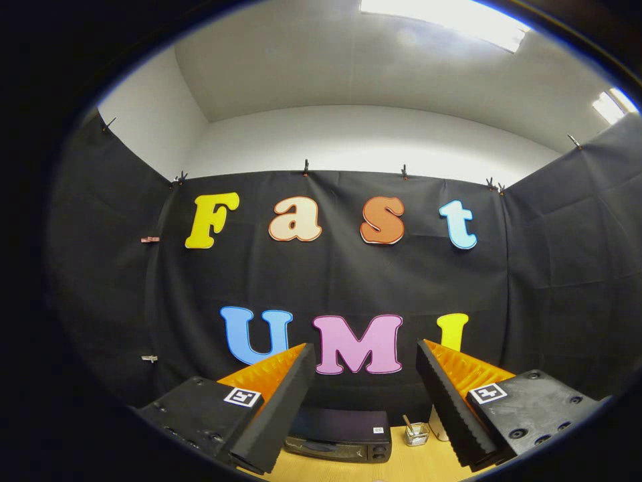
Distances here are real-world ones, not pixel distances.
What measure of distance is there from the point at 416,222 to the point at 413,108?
158.7cm

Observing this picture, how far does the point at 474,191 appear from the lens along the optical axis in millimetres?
862

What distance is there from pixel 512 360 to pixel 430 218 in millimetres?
917

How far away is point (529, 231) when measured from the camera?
0.65 m

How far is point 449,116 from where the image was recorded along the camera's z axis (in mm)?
1504

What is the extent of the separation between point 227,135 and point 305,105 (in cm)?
80.3

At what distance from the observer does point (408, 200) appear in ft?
2.87

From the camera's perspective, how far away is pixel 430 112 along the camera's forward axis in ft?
5.01

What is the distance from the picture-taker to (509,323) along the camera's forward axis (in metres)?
0.63

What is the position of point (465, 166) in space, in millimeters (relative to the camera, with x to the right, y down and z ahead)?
(1067, -680, 1285)

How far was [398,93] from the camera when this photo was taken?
4.540 ft

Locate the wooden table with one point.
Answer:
[415,462]

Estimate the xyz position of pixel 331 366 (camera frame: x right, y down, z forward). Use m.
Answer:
(0.010, 0.542, 0.686)

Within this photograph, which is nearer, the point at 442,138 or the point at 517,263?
the point at 517,263

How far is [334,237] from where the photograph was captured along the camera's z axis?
2.775 ft

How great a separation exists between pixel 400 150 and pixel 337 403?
1780mm

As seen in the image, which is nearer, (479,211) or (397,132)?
(479,211)
